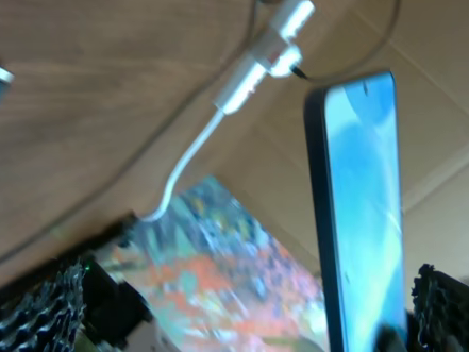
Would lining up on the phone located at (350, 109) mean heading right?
Yes.

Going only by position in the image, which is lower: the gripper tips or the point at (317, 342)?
The point at (317, 342).

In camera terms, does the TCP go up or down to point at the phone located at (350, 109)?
up

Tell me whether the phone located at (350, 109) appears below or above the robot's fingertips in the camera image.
Above.

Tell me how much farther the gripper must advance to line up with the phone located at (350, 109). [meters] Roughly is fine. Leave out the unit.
0.05

